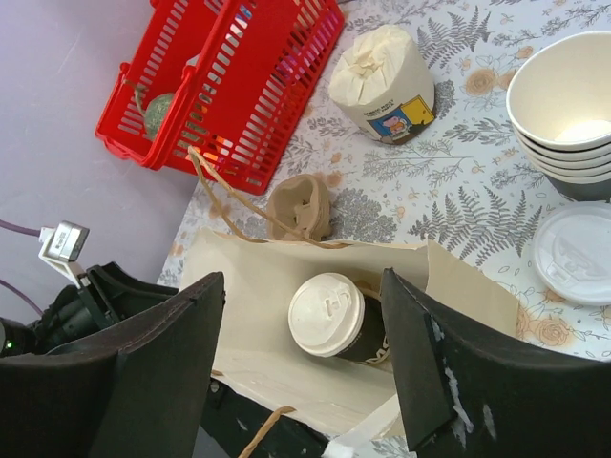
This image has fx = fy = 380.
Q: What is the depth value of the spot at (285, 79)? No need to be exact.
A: 0.66 meters
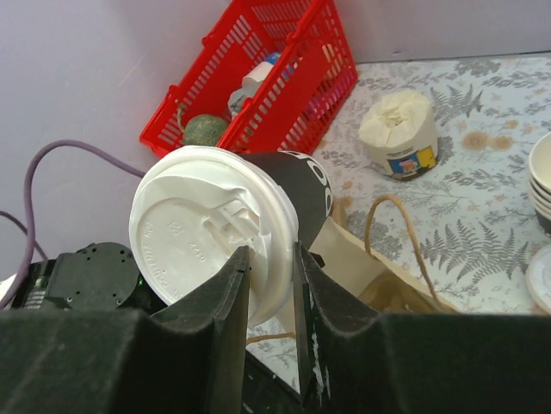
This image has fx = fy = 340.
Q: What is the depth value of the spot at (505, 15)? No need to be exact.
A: 0.58 meters
